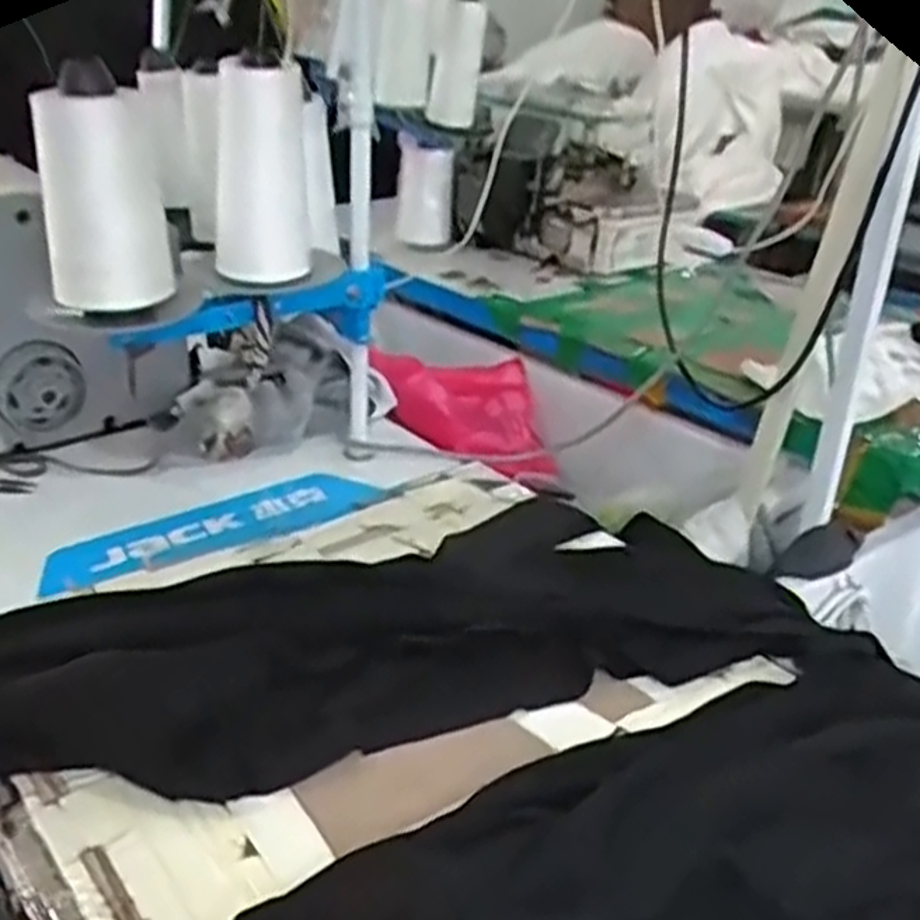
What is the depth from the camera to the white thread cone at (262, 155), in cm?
78.9
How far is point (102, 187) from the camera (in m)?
0.69
